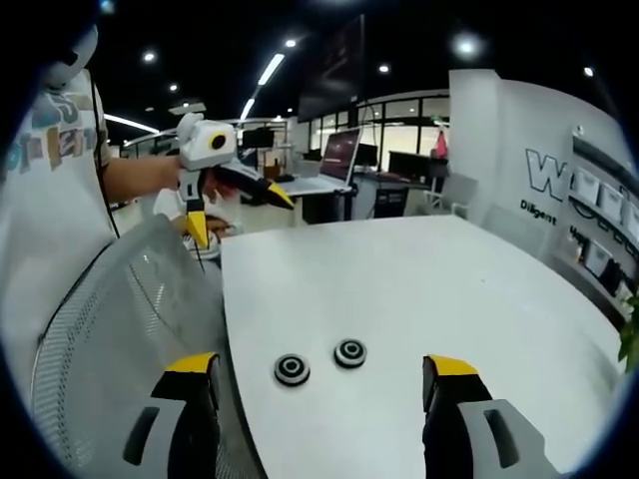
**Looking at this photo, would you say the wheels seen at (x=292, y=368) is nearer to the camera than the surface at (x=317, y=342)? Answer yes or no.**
yes

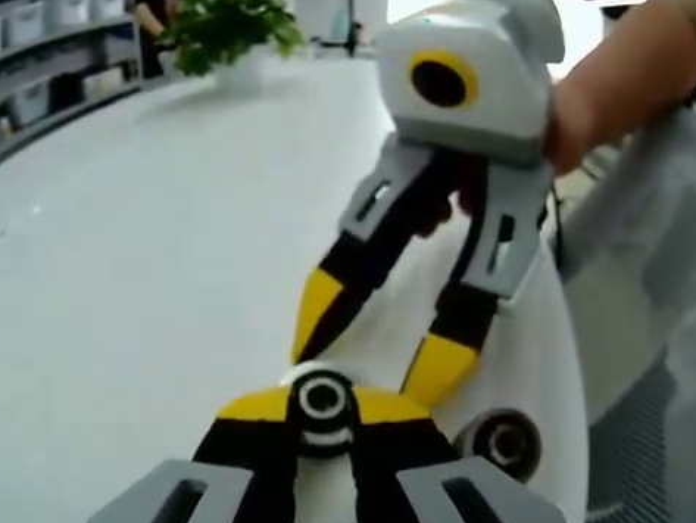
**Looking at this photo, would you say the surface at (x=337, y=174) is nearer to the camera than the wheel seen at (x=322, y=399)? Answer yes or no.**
no

